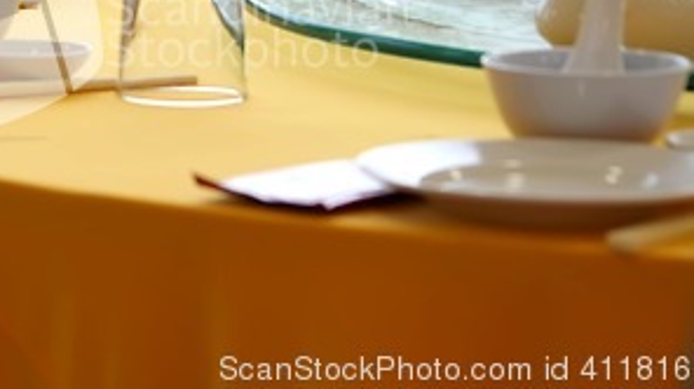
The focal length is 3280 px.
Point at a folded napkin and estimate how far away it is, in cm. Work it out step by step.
Location: (308, 186)
Edges: (195, 179), (406, 195)
Apparent size = sqrt((406 - 195)^2 + (195 - 179)^2) = 212 px
True size: about 10.6 cm
Depth = focal length * true size / apparent size = 3280 * 10.6 / 212 = 164.0 cm
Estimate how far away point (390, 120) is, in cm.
182.2
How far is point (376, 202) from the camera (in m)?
1.64
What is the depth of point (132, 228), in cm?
164.2
